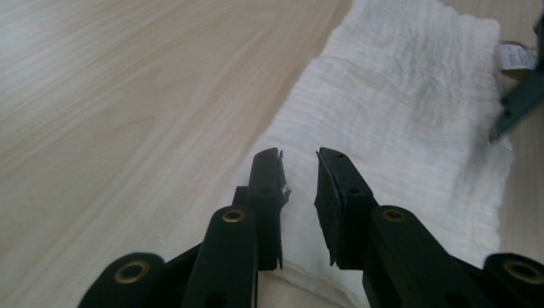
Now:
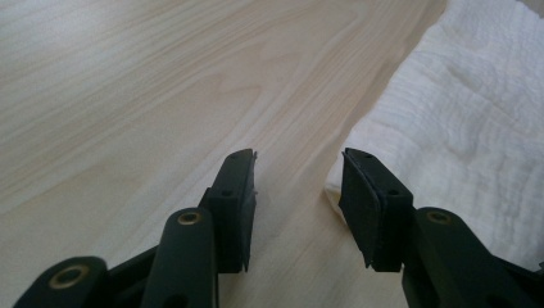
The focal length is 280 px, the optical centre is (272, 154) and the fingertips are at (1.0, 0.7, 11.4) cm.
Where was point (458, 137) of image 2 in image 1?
[362, 141]
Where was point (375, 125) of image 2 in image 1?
[271, 142]
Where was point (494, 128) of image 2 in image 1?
[401, 125]
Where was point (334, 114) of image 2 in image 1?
[235, 135]
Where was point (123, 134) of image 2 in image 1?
out of view
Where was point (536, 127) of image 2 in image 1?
[442, 118]
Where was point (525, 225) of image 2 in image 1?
[428, 218]
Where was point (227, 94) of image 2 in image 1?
[115, 131]
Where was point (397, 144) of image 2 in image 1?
[291, 161]
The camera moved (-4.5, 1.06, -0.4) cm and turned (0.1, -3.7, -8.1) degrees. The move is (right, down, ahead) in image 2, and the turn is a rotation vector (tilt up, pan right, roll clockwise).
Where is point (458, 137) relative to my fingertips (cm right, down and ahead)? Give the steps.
Match in image 1: (362, 141)
Lens distortion: small
With the camera's turn undone = (362, 141) rotated by (-0.1, 3.7, 8.1) degrees = (383, 156)
Parallax in x = 383 - 458 = -75 px
Pixels from centre = 383 - 272 = 111 px
Depth = (focal length · move right - pixels from centre · move ahead) / parallax = (280 · (-4.5) - 111 · (-0.4)) / (-75) = (-1260 - (-44.4)) / (-75) = -1215.6 / (-75) = 16.2 cm
Right of the camera ≈ 10.9 cm
Down from the camera ≈ -1.0 cm
Offset = (right, down, depth) - fingertips = (10.9, -1.0, 16.2) - (1.0, 0.7, 11.4) = (9.9, -1.7, 4.8) cm
Between the fingers? no
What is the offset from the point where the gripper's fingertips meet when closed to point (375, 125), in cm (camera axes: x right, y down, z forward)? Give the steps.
Match in image 1: (271, 142)
Lens distortion: small
With the camera's turn undone = (271, 142) rotated by (-0.1, 3.7, 8.1) degrees = (291, 144)
Parallax in x = 291 - 375 = -84 px
Pixels from centre = 291 - 272 = 19 px
Depth = (focal length · move right - pixels from centre · move ahead) / parallax = (280 · (-4.5) - 19 · (-0.4)) / (-84) = (-1260 - (-7.6)) / (-84) = -1252.4 / (-84) = 14.9 cm
Right of the camera = (x - centre x) · depth / focal length = (375 - 272) · 14.9 / 280 = 5.5 cm
Down from the camera = (y - centre y) · depth / focal length = (125 - 154) · 14.9 / 280 = -1.5 cm
Offset = (right, down, depth) - fingertips = (5.5, -1.5, 14.9) - (1.0, 0.7, 11.4) = (4.5, -2.2, 3.5) cm
Between the fingers? no
